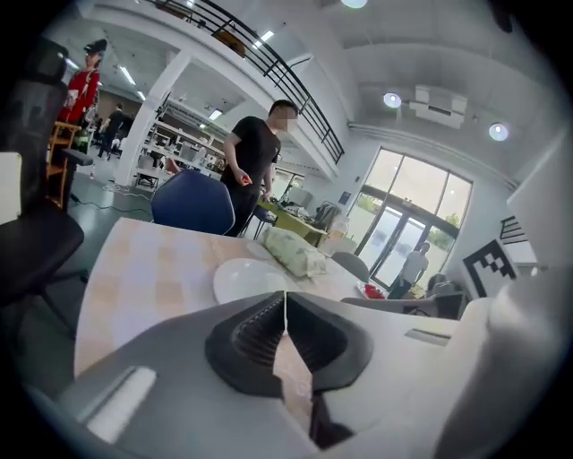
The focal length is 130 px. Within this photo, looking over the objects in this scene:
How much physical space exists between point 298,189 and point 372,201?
2.74m

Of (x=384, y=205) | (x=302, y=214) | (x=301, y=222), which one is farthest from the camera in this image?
(x=384, y=205)

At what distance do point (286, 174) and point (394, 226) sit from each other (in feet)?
15.33

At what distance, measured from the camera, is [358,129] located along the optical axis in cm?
396.0

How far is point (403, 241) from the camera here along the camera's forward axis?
3.43 meters

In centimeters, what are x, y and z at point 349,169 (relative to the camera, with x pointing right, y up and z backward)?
(225.2, 205.8, -439.7)

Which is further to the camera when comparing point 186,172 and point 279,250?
point 186,172

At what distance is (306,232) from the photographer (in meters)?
1.55

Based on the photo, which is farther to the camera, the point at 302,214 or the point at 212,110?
the point at 212,110

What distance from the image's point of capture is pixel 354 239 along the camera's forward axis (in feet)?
14.12

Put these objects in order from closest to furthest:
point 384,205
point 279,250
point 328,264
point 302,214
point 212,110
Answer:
point 279,250
point 328,264
point 302,214
point 212,110
point 384,205

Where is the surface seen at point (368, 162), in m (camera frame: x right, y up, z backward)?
(2.820, 2.231, -4.013)

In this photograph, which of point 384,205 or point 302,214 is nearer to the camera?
point 302,214

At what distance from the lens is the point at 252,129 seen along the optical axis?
82.8cm

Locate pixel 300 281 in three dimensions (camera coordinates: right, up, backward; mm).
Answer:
(30, -121, -290)

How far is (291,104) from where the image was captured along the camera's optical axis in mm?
849

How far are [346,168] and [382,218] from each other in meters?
2.16

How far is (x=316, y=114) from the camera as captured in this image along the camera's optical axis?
10.120 ft

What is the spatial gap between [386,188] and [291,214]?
13.220 feet

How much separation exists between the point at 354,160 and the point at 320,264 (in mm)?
5231

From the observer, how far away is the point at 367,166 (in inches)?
159.01

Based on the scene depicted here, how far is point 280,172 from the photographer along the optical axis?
5914mm

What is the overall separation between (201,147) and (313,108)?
3065mm
